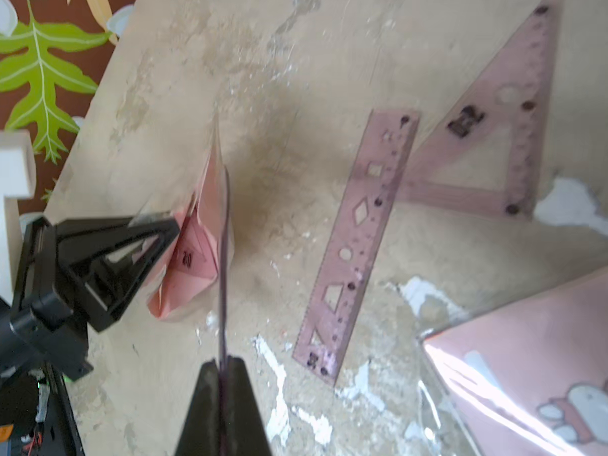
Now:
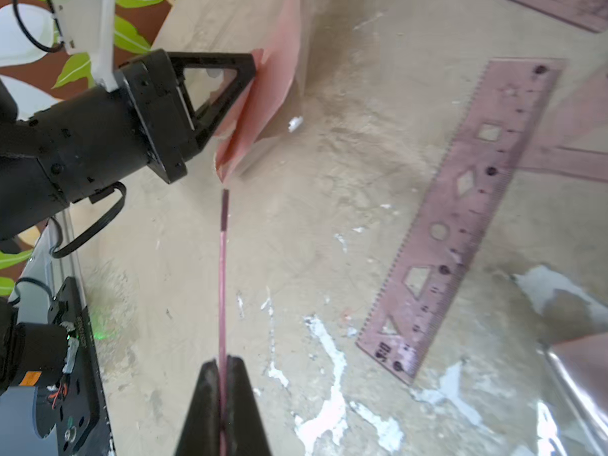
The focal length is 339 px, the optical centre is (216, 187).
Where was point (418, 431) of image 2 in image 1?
[342, 423]
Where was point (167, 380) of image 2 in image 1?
[138, 413]
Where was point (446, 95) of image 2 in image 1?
[344, 139]
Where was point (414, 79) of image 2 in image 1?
[320, 124]
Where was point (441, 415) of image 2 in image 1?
[357, 407]
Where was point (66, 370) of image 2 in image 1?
[38, 419]
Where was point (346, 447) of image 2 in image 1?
[291, 447]
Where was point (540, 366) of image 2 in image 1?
[419, 357]
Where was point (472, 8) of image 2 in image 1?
[357, 65]
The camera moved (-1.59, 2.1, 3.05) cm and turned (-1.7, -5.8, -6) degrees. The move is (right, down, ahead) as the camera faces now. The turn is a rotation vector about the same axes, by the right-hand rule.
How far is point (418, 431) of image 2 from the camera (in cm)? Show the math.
In image 1: (342, 423)
Lens distortion: small, but non-square pixels can throw off triangulation
Depth by eye ≈ 15.5 cm
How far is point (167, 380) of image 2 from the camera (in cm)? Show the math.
In image 1: (138, 413)
Lens distortion: small, but non-square pixels can throw off triangulation
Depth by eye ≈ 28.5 cm
